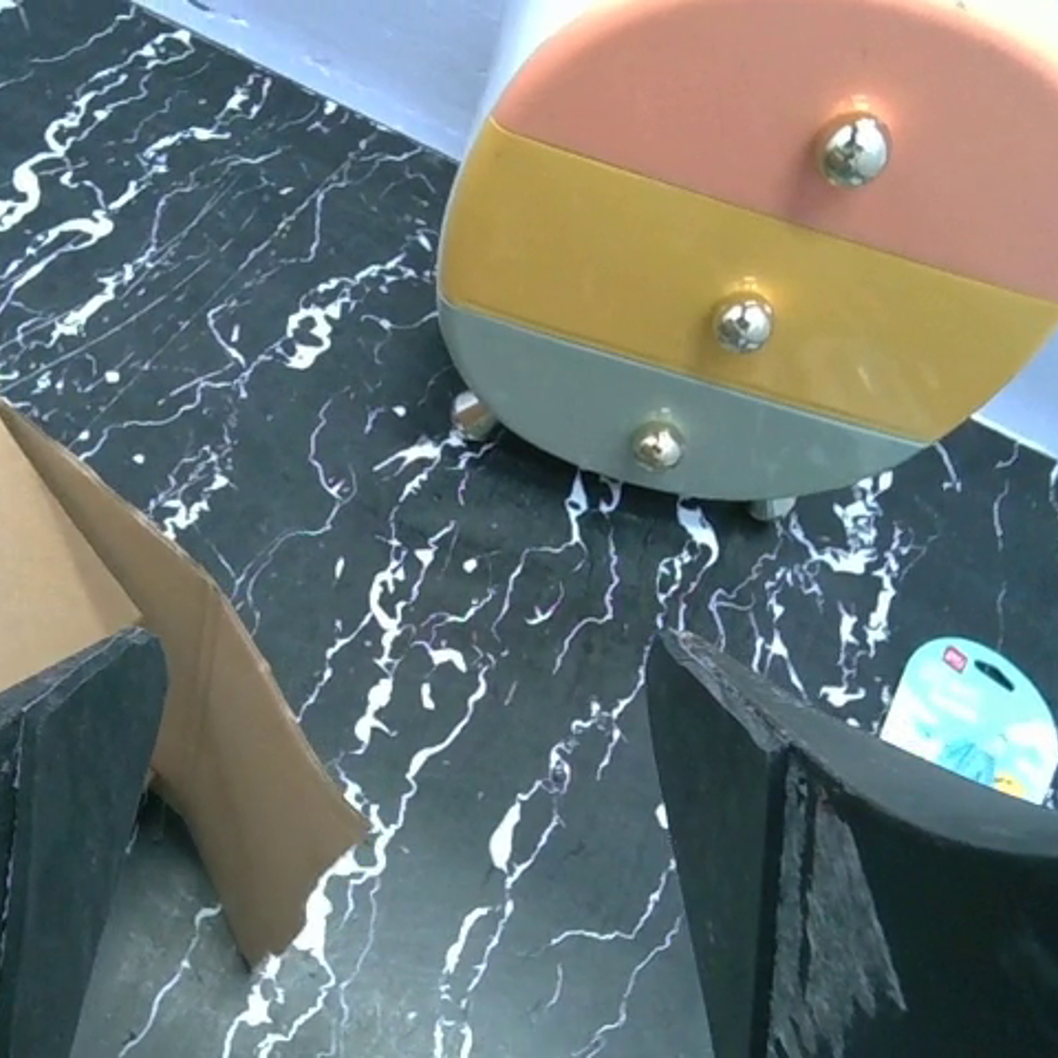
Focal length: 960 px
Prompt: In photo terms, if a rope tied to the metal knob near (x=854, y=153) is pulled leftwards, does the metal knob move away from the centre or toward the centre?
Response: toward the centre

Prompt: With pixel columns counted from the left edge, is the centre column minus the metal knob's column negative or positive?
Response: negative

